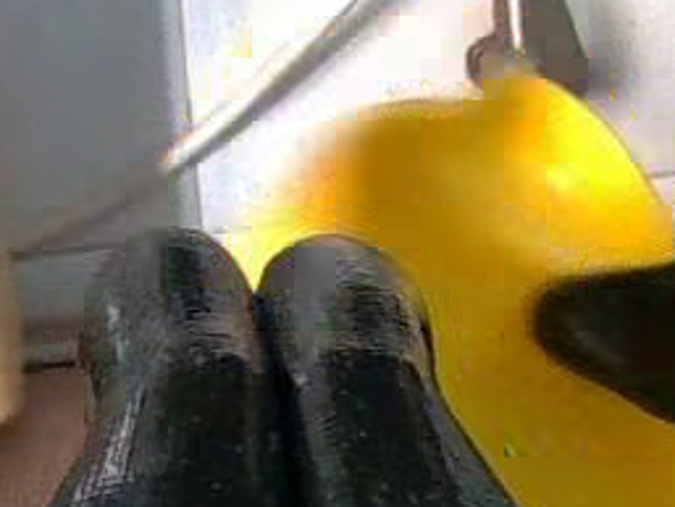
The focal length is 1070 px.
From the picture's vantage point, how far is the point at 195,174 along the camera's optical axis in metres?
0.54

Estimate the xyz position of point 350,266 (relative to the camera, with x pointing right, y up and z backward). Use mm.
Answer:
(1, -1, -98)

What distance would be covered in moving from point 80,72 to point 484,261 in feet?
1.19

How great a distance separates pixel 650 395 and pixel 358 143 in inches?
2.61

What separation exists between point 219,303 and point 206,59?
455 millimetres

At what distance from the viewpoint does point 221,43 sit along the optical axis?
527mm

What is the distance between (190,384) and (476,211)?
0.450 ft

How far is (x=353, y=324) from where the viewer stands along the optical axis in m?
0.09

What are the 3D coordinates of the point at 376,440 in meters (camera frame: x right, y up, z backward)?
(0.002, -0.012, -0.070)

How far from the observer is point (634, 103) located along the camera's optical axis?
1.940ft

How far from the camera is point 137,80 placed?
52.1 centimetres

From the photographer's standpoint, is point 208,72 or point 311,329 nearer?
point 311,329

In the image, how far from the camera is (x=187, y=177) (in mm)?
539

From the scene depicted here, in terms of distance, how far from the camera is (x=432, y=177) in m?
0.20

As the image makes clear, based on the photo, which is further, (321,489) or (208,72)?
(208,72)

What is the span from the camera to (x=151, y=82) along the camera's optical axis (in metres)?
0.52

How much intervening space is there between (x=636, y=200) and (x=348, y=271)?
0.444 ft

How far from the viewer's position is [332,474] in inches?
2.66

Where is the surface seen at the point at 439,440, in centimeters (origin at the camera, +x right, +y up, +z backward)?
(0.6, -1.2, -7.1)

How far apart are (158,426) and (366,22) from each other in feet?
1.61
